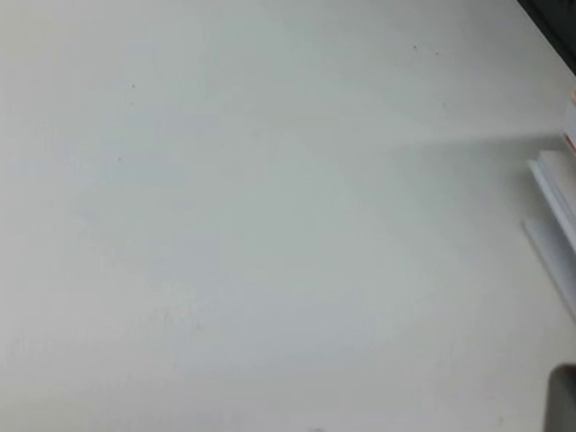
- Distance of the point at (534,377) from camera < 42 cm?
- Yes.
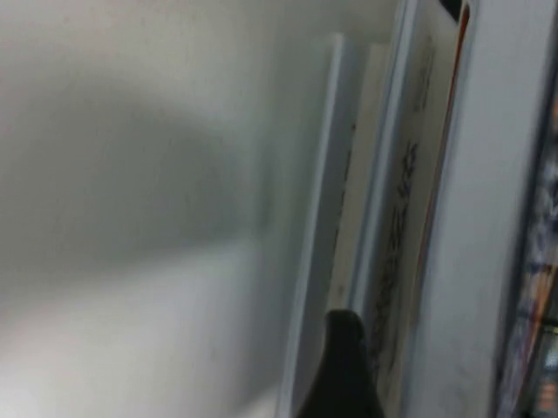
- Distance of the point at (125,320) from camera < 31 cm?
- Yes.
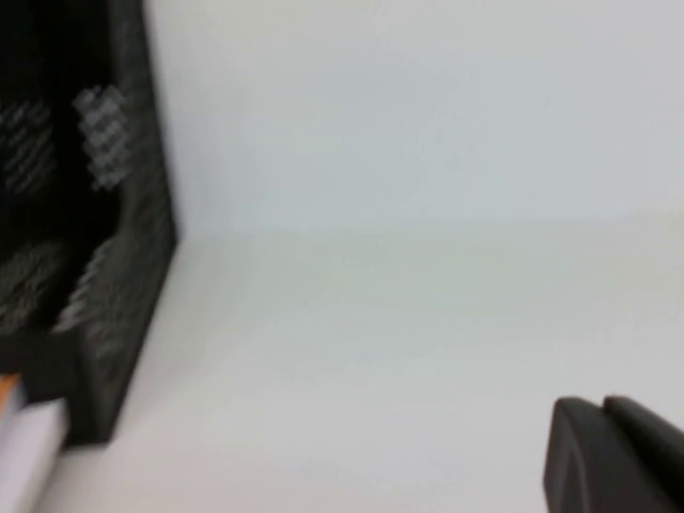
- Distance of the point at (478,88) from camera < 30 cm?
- No.
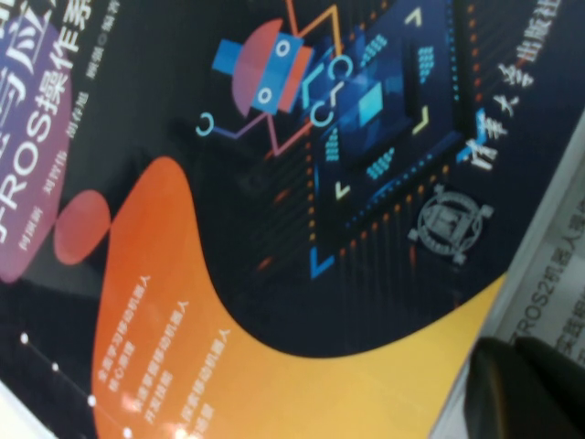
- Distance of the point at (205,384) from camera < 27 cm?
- Yes.
